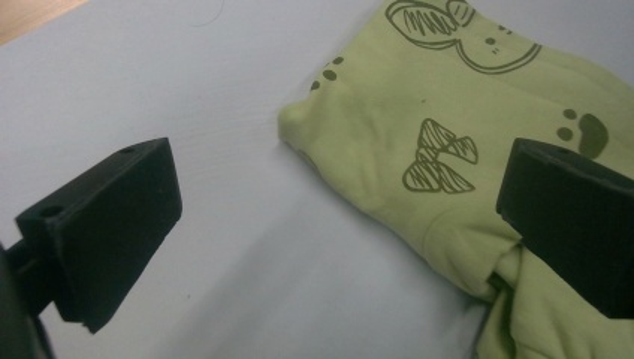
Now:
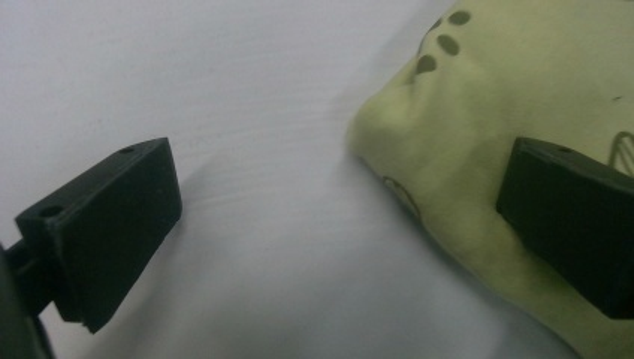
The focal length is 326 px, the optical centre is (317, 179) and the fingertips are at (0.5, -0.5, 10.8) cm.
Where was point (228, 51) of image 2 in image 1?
[209, 85]
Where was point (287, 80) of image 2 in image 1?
[245, 100]
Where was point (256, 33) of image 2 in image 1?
[227, 74]
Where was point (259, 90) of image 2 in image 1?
[228, 107]
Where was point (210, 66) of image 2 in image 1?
[198, 95]
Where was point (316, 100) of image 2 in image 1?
[262, 112]
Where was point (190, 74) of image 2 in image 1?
[186, 99]
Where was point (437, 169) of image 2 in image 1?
[323, 142]
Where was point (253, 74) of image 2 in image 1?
[224, 98]
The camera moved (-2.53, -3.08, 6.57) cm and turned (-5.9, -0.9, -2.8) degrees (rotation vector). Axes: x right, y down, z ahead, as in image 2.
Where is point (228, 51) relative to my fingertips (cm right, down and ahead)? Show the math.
In image 1: (209, 85)
Lens distortion: small, but the shift is too small to rely on once the turn is undone
Depth by eye ~ 11.8 cm
Right of the camera = (x - centre x) * depth / focal length = (228 - 317) * 11.8 / 326 = -3.2 cm
Down from the camera = (y - centre y) * depth / focal length = (51 - 179) * 11.8 / 326 = -4.6 cm
Offset = (right, down, depth) - fingertips = (-3.2, -4.6, 11.8) - (0.5, -0.5, 10.8) = (-3.7, -4.1, 1.0) cm
If I closed now, would that point be between the fingertips? no
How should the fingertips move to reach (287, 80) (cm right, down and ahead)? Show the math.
In image 1: (245, 100)
Lens distortion: small
With the camera's turn undone = (245, 100) rotated by (5.9, 0.9, 2.8) degrees = (253, 60)
Shift in x = 253 - 287 = -34 px
Pixels from centre = 253 - 317 = -64 px
Depth = (focal length * move right - pixels from centre * move ahead) / shift = (326 * (-2.53) - (-64) * 6.57) / (-34) = (-824.78 - (-420.48)) / (-34) = -404.3 / (-34) = 11.9 cm
Right of the camera = (x - centre x) * depth / focal length = (287 - 317) * 11.9 / 326 = -1.1 cm
Down from the camera = (y - centre y) * depth / focal length = (80 - 179) * 11.9 / 326 = -3.6 cm
Offset = (right, down, depth) - fingertips = (-1.1, -3.6, 11.9) - (0.5, -0.5, 10.8) = (-1.6, -3.1, 1.1) cm
If I closed now, would that point be between the fingertips? no
